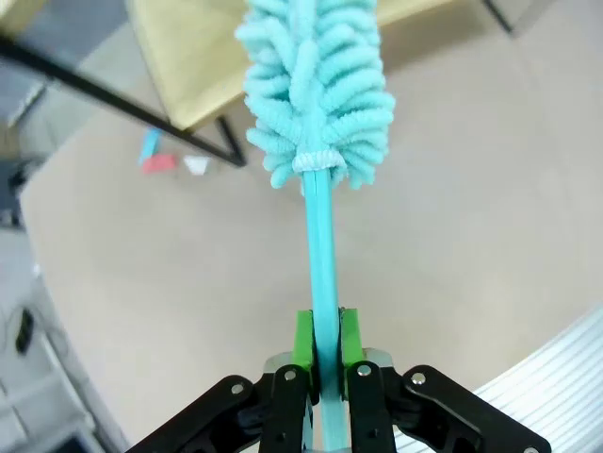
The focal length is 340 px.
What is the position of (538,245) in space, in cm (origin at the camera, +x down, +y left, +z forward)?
(1.7, -29.0, 35.8)

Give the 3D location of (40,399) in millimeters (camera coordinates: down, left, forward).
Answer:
(1017, 1619, 1440)

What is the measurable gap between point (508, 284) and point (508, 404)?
17.7cm

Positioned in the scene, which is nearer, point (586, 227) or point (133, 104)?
point (133, 104)

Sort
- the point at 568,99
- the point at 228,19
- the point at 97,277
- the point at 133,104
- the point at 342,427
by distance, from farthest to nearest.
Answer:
the point at 97,277 > the point at 568,99 > the point at 228,19 > the point at 133,104 > the point at 342,427

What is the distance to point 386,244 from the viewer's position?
38.3 cm

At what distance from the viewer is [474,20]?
354 millimetres

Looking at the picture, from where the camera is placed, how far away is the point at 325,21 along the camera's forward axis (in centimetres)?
11.0

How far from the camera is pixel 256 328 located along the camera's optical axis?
40.7 centimetres

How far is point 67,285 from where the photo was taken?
1.463 feet

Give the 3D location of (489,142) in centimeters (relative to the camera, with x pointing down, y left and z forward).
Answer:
(-10.9, -22.1, 36.1)

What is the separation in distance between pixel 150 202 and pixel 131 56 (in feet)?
4.859

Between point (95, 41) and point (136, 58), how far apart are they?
0.406 metres

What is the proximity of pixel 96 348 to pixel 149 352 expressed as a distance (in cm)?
10.7

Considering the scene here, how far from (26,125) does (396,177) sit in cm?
224.0

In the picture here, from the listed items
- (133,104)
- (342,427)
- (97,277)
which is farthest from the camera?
(97,277)

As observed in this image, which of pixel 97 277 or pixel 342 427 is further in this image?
pixel 97 277

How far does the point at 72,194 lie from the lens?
439 mm

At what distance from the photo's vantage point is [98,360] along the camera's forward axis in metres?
0.443

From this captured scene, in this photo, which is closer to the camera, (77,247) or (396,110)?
(396,110)

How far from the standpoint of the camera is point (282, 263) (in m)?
0.399

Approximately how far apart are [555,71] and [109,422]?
218.6 centimetres

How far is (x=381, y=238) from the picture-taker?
1.259 ft
